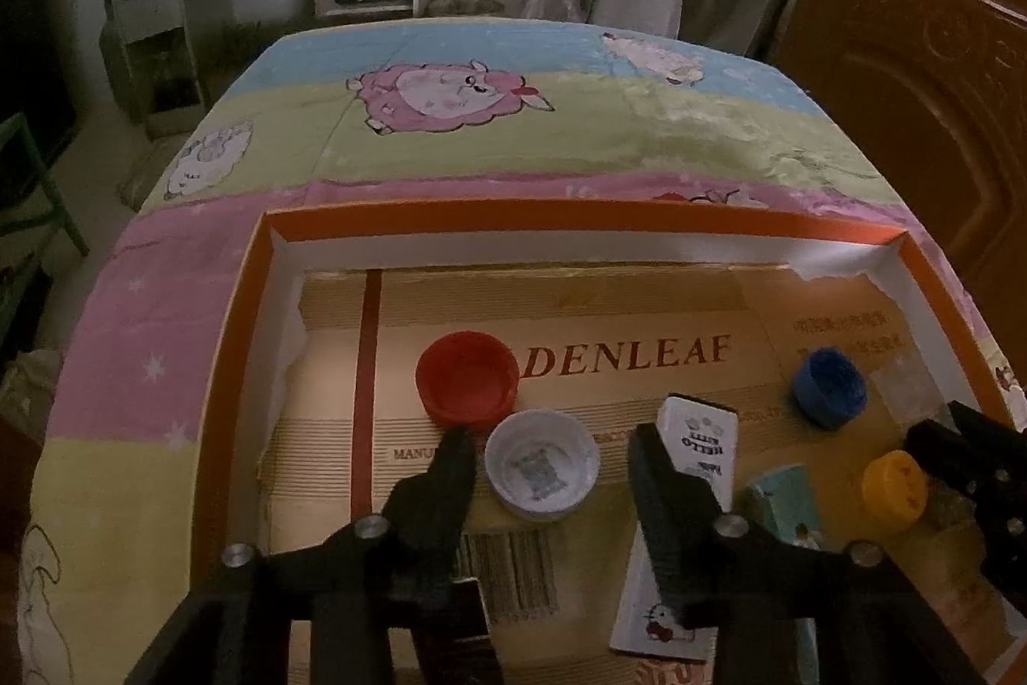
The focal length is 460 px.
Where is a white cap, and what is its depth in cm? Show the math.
Position in the image: (542, 463)
Edge pixels: (495, 494), (589, 431)
Apparent size = √((589 − 495)² + (494 − 431)²) = 113 px
Physical size ≈ 3.0 cm
Depth = focal length × physical size ÷ apparent size = 460 × 3.0 ÷ 113 = 12.2 cm
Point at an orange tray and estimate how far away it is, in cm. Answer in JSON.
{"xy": [237, 364], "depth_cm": 11.1}
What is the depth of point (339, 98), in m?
0.249
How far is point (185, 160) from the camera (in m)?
0.197
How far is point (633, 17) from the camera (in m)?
1.067
